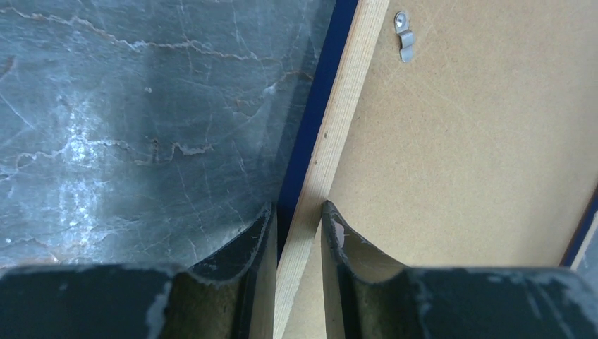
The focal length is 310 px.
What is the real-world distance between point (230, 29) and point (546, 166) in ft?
0.871

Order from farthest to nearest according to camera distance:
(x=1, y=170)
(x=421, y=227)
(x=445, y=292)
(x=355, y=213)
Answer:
(x=421, y=227)
(x=355, y=213)
(x=1, y=170)
(x=445, y=292)

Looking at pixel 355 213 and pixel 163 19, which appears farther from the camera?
pixel 355 213

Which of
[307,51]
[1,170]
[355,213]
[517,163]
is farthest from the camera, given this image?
[517,163]

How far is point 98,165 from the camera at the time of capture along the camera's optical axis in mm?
113

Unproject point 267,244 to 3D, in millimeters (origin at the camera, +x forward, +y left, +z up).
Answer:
(97, 12, -23)

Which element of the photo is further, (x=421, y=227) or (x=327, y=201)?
(x=421, y=227)

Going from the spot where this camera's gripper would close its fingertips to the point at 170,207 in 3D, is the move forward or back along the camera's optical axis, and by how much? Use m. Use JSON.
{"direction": "back", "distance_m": 0.020}

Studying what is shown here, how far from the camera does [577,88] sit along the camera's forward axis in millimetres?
234

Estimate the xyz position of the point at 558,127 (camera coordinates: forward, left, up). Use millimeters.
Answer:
(238, -201, 34)

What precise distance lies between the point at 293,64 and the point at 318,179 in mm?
52

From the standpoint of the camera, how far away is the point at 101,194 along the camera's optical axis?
0.381ft

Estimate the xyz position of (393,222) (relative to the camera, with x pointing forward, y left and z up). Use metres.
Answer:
(0.183, -0.054, -0.031)

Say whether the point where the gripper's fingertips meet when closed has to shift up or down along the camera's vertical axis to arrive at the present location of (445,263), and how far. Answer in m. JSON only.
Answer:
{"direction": "down", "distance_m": 0.049}

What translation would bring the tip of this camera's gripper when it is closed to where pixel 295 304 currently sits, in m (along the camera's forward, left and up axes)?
(0.023, 0.003, -0.057)

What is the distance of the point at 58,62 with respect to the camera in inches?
3.92

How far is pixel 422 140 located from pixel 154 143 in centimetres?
13.9

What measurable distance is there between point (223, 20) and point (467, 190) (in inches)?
7.26

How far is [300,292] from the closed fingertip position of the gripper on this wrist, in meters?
0.055

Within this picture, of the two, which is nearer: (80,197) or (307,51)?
(80,197)

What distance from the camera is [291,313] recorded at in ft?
0.566

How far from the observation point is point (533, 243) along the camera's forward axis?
0.276 meters

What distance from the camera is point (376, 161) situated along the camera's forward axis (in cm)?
16.3

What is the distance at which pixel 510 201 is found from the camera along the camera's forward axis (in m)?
0.237

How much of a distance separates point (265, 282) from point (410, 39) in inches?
5.09

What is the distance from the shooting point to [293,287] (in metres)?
0.148

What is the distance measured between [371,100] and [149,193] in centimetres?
10.9
